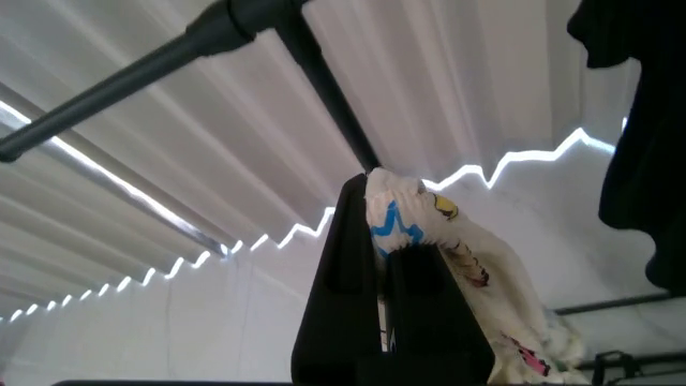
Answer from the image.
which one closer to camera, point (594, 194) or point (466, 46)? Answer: point (466, 46)
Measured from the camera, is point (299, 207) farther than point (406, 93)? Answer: yes
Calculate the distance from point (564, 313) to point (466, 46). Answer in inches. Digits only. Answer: 32.2
